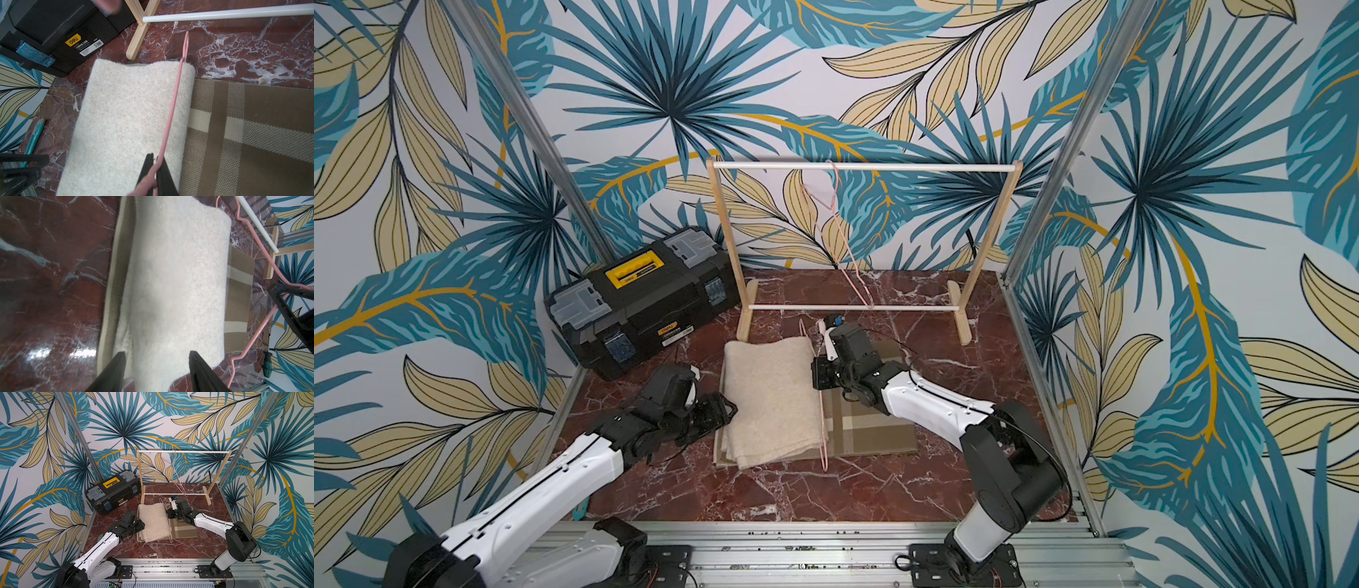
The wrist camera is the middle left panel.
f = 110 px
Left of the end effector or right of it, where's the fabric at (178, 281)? right
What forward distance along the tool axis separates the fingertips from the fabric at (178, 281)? 3.4in
